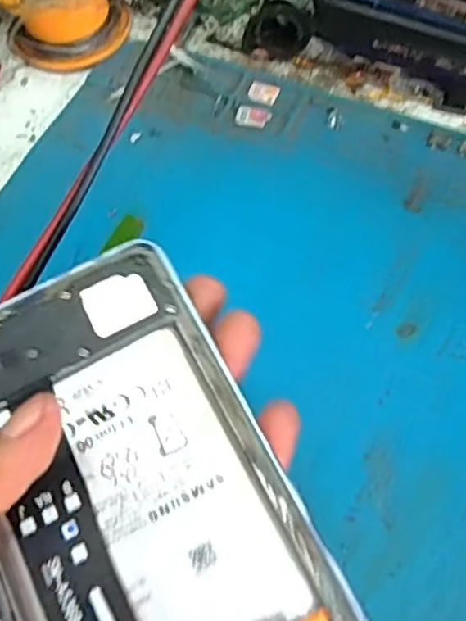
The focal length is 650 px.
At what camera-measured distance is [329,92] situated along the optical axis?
0.918 ft

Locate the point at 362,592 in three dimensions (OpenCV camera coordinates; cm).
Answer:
(3.8, 8.2, 18.6)

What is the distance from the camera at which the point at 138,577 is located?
14.9 centimetres

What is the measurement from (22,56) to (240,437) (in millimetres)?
225

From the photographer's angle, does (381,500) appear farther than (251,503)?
Yes

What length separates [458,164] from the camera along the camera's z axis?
0.252 metres

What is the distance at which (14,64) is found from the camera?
302 mm

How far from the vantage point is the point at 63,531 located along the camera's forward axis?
15.2cm

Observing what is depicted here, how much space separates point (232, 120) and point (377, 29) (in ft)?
0.234

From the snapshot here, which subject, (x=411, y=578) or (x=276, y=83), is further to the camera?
(x=276, y=83)

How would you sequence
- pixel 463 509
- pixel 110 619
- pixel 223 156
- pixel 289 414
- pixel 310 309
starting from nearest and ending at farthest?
1. pixel 110 619
2. pixel 289 414
3. pixel 463 509
4. pixel 310 309
5. pixel 223 156

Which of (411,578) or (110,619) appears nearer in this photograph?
(110,619)

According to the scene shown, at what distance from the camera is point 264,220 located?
25.0cm

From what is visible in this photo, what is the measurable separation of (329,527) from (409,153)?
0.149 metres

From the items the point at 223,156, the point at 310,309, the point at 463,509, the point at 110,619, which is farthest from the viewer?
the point at 223,156

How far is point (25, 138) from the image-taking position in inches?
11.14

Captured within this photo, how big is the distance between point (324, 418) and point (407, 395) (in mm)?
29

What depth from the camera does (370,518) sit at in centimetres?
19.5

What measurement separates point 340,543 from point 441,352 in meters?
0.072

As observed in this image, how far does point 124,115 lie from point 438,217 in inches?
4.68

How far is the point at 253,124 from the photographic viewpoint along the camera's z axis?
27.3 centimetres

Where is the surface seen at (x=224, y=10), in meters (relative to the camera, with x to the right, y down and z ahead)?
(-0.003, -0.139, 0.308)

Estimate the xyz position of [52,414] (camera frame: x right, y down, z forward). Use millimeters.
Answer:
(-38, 22, 142)
